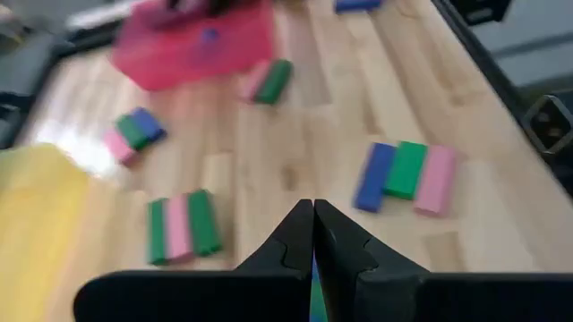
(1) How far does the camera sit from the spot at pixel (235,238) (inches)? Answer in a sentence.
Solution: Along the camera's viewing axis, the spot at pixel (235,238) is 12.5 inches out.
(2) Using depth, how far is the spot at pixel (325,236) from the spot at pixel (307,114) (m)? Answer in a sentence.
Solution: The distance separating the spot at pixel (325,236) and the spot at pixel (307,114) is roughly 0.316 meters.
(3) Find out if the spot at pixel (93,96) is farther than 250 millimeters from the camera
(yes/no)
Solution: yes
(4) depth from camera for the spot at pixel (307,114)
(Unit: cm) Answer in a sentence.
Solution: Along the camera's viewing axis, the spot at pixel (307,114) is 38.6 centimeters out.
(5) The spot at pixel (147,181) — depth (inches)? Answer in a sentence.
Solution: The spot at pixel (147,181) sits 15.4 inches from the camera.
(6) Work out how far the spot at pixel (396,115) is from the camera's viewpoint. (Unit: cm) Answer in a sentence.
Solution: From the viewpoint of this photo, the spot at pixel (396,115) is 35.4 centimeters away.
